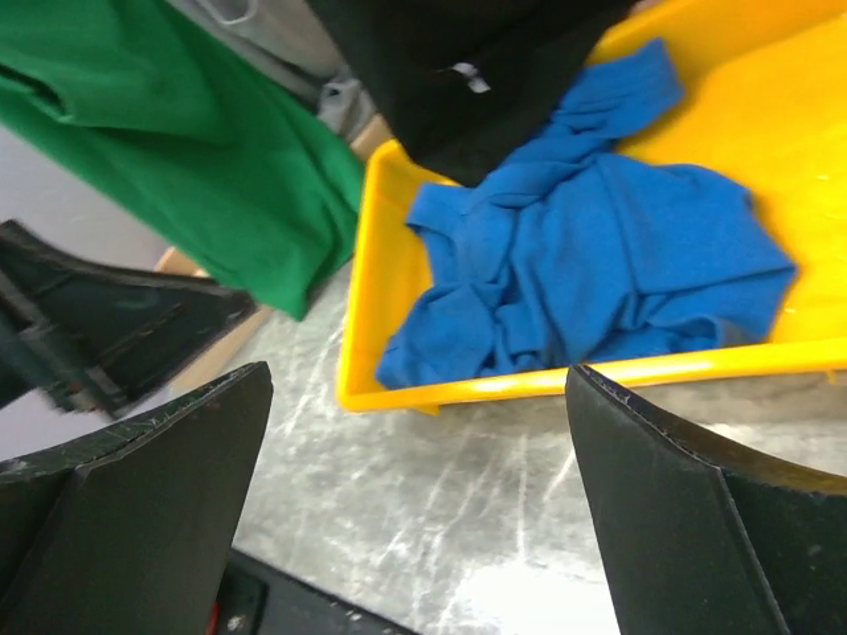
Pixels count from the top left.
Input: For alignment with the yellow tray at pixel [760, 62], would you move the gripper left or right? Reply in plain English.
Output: Measured against the claw, the yellow tray at pixel [760, 62] lies right.
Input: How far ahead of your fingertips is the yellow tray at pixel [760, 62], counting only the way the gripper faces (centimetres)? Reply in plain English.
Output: The forward offset of the yellow tray at pixel [760, 62] from the gripper's fingertips along the gripper's axis is 26.2 cm.
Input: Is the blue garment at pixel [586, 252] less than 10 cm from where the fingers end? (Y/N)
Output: N.
